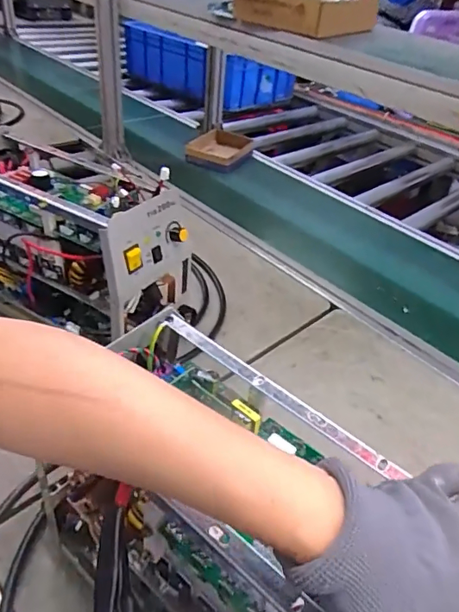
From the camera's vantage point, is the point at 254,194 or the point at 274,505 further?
the point at 254,194

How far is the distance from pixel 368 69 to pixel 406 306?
41.1 cm

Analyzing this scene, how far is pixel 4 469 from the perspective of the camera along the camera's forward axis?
0.59m

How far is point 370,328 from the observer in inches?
31.64

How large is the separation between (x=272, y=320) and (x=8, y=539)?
0.45 meters

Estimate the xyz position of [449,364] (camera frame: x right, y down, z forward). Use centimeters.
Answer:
(35.1, 9.2, 75.9)

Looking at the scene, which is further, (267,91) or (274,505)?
(267,91)

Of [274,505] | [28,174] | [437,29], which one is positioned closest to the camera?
[274,505]

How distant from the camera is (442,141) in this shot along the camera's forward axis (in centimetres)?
163.0

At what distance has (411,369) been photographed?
2.454 ft

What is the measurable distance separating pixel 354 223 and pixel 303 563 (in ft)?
3.43

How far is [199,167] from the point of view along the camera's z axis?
50.50 inches

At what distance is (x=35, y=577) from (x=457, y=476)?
0.40m

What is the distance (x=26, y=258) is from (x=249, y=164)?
750 mm

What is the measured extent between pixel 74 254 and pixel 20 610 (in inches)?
14.43

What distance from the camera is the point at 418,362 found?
2.500 ft

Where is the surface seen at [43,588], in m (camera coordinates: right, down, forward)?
(-0.173, 0.261, 0.486)

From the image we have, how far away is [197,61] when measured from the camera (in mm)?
1769

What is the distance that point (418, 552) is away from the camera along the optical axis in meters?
0.23

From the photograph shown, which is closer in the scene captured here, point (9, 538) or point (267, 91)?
point (9, 538)

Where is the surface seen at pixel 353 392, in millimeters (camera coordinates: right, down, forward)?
(178, 122, 695)

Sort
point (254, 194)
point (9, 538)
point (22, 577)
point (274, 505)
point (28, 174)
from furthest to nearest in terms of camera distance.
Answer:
point (254, 194) → point (28, 174) → point (9, 538) → point (22, 577) → point (274, 505)

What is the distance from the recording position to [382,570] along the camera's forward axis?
22.0 centimetres
